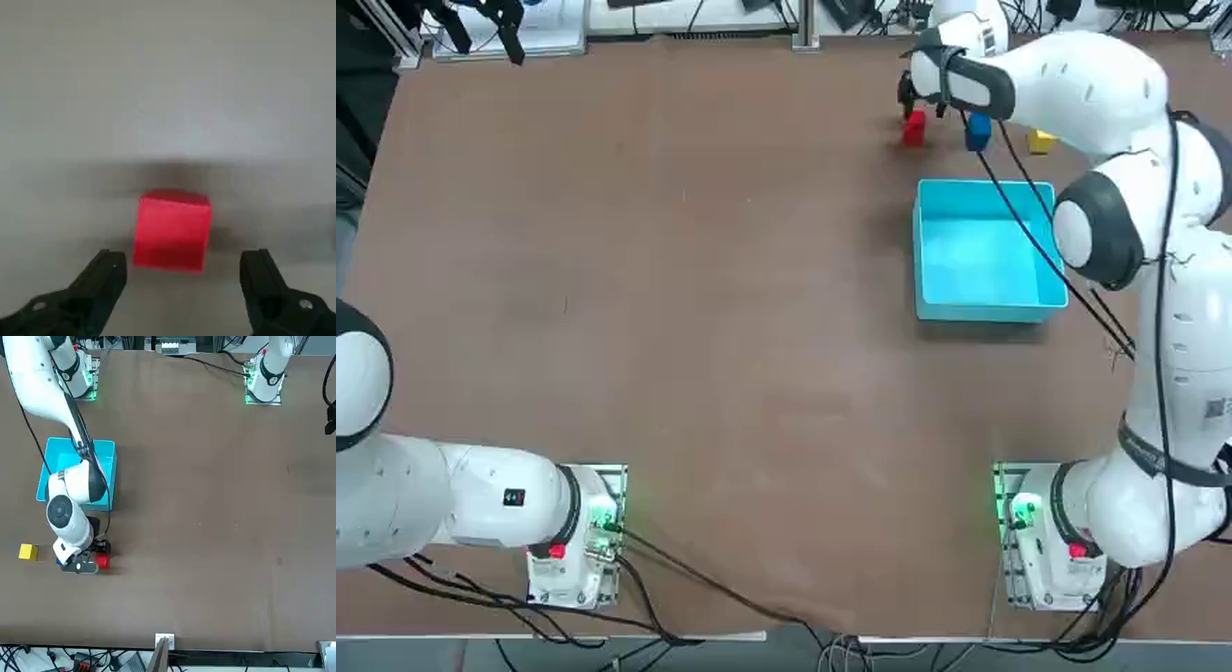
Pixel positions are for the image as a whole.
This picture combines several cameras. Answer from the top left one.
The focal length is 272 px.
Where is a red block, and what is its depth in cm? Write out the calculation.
Pixel: (173, 231)
Opposite edges: (135, 225), (208, 234)
Size in the image = sqrt((208 - 135)**2 + (234 - 225)**2) = 74 px
Actual size ~ 4.9 cm
Depth = focal length * actual size / size in the image = 272 * 4.9 / 74 = 18.0 cm
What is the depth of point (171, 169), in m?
0.228
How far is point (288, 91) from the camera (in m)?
0.229
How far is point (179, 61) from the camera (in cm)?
22.4
